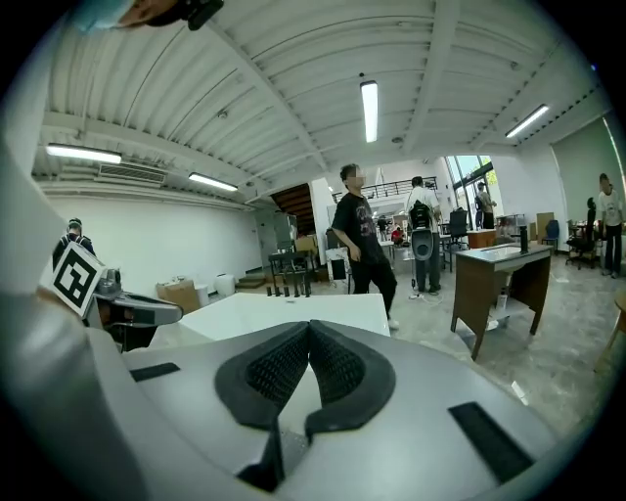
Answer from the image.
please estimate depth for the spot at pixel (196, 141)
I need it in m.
Approximately 1.67 m
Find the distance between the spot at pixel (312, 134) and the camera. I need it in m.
Approximately 2.19 m
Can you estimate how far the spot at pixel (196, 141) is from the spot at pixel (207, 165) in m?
Approximately 0.51 m
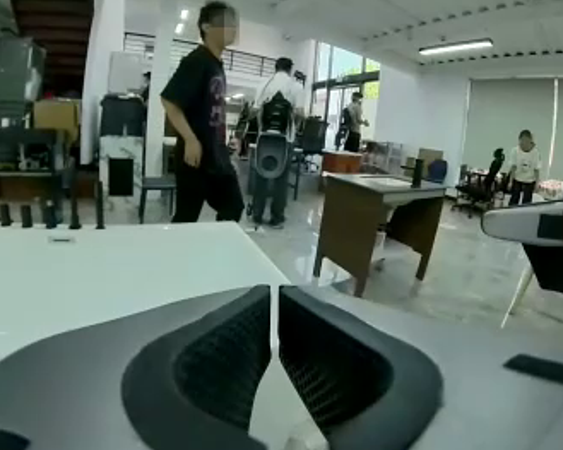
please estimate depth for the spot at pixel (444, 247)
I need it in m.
Approximately 2.62 m
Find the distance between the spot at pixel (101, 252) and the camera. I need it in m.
Approximately 0.82 m
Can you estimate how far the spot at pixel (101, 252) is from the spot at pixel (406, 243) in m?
Approximately 2.03 m
